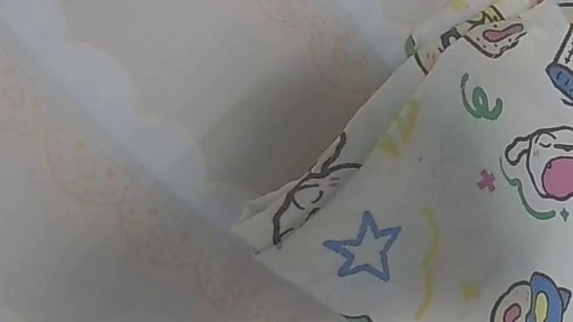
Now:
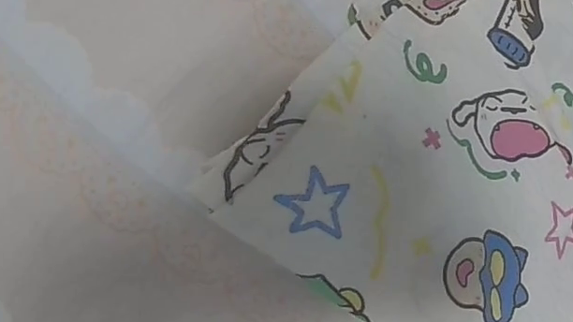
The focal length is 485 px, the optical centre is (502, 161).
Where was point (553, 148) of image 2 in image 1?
out of view
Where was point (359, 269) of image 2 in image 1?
[405, 309]
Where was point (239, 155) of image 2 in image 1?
[290, 200]
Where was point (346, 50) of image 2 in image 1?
[403, 85]
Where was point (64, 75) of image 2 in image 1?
[104, 100]
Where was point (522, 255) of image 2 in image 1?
[566, 295]
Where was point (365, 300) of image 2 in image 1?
out of view
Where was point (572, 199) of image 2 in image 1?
out of view
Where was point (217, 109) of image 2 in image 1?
[266, 141]
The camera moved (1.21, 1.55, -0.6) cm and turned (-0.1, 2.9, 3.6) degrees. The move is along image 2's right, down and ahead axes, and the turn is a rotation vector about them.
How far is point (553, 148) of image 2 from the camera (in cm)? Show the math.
In image 1: out of view, so can't triangulate
Depth by eye: about 22.2 cm
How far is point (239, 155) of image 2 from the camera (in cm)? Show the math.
In image 1: (290, 200)
Lens distortion: too large to triangulate
Depth by eye: about 13.8 cm
